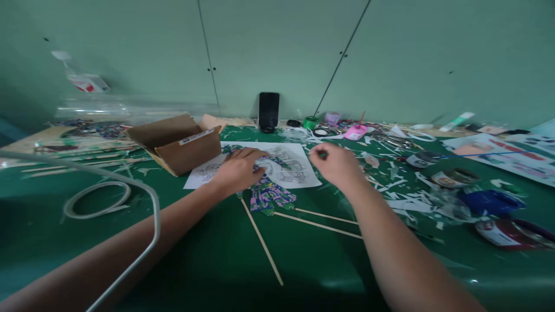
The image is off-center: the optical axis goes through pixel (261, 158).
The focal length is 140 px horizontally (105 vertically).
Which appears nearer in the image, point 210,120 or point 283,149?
point 210,120

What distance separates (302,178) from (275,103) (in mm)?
375

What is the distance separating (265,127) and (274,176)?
27.6 cm

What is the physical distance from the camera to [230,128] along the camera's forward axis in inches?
19.83

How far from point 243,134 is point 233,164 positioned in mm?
253

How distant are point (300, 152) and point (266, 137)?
5.23 inches

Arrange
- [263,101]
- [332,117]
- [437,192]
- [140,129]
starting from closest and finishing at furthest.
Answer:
[140,129], [437,192], [263,101], [332,117]

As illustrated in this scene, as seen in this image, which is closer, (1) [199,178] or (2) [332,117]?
(1) [199,178]

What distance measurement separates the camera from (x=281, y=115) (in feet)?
1.926

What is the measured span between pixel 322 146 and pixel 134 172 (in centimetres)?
41.7

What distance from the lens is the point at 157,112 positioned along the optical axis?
539 millimetres

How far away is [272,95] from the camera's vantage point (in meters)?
0.501

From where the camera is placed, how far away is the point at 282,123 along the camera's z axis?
555 millimetres

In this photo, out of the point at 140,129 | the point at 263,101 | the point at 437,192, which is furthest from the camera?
the point at 263,101

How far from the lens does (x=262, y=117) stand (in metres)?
0.513

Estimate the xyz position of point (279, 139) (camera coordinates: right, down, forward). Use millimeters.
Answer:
(60, -86, 468)

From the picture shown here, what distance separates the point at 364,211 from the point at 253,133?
0.396 m

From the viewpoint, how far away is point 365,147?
472mm

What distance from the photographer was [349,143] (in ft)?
1.600

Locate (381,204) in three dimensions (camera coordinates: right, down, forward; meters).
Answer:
(0.169, 0.085, 0.198)

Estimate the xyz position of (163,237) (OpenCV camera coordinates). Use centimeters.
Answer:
(-12.9, 13.9, 18.6)

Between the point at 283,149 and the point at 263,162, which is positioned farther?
the point at 283,149

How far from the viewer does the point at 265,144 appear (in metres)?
0.435
